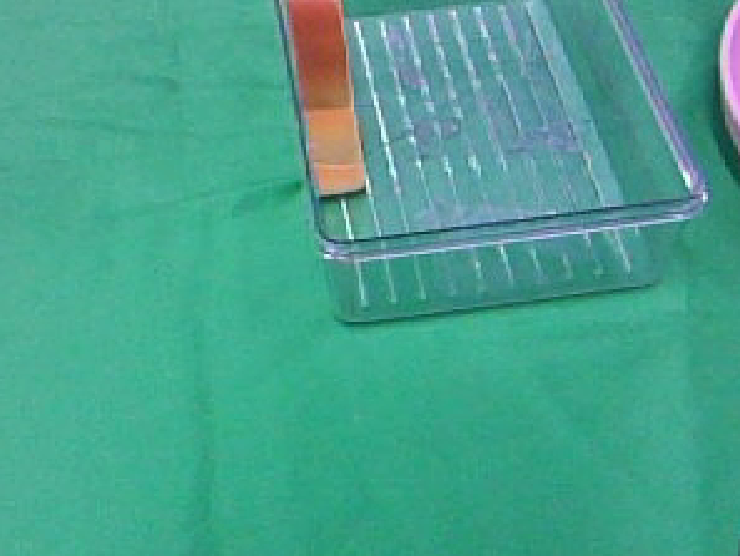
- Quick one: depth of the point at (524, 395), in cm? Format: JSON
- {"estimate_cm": 42.6}
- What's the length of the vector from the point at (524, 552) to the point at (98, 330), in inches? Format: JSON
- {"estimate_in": 6.8}
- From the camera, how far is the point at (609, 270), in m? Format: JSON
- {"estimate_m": 0.459}
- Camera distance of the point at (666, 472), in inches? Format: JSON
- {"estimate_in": 16.0}
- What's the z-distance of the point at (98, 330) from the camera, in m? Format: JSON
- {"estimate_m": 0.446}
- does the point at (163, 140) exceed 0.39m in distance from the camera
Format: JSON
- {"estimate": true}
